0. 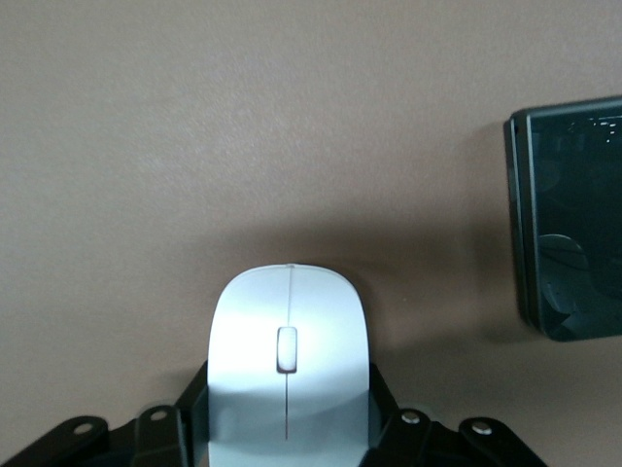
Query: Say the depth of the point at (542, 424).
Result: About 15.5 cm.
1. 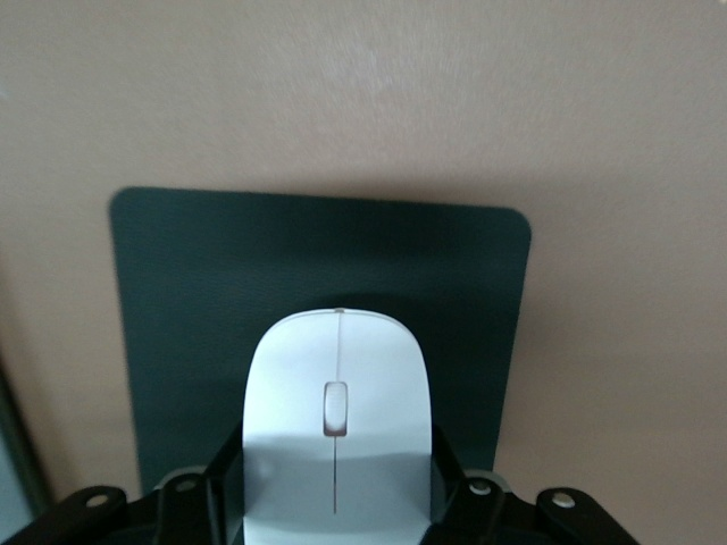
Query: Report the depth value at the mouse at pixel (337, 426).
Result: About 13.5 cm.
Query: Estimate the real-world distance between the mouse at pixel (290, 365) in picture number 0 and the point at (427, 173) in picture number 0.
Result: About 8.7 cm.
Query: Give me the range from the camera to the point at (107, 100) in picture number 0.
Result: About 14.1 cm.
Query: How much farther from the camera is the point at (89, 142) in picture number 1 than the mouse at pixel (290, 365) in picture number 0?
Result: 2.8 cm.
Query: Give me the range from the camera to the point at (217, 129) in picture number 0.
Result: About 14.2 cm.
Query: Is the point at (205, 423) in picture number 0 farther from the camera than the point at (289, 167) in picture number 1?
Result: No.
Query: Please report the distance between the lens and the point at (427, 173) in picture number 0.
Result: About 14.3 cm.
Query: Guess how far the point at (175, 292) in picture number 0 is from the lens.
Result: About 15.0 cm.
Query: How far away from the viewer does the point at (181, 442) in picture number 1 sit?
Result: About 19.8 cm.
